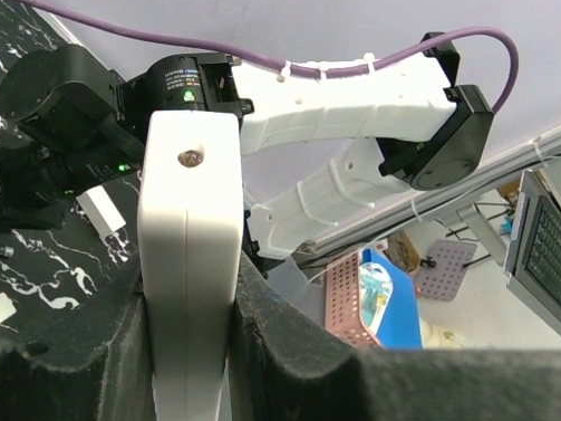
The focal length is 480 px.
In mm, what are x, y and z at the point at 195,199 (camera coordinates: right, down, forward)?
(-16, -2, 90)

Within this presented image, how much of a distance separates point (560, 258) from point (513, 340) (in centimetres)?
186.1

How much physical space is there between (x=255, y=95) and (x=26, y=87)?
162mm

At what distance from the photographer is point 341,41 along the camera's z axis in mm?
751

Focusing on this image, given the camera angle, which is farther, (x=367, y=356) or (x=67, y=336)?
(x=67, y=336)

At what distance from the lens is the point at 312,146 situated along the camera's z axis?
2.891 ft

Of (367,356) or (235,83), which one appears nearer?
(367,356)

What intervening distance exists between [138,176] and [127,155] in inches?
14.19

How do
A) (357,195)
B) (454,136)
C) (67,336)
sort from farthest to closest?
(357,195)
(454,136)
(67,336)

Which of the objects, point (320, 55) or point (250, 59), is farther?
point (320, 55)

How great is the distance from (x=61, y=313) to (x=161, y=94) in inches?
11.15

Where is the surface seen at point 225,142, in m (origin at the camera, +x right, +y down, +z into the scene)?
(-0.012, -0.014, 0.100)

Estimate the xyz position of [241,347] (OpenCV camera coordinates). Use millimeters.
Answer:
(-7, 26, 90)

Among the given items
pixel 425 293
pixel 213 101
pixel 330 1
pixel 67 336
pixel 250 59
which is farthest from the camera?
pixel 425 293

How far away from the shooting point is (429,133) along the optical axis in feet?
1.44

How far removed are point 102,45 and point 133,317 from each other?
0.79 meters

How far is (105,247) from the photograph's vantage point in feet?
1.91

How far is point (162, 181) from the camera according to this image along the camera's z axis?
91 millimetres

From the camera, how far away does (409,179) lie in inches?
18.98

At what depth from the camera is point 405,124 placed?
0.42m

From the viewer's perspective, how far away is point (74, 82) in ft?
0.94

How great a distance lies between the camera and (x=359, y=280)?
974 millimetres

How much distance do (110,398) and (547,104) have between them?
87.4 cm
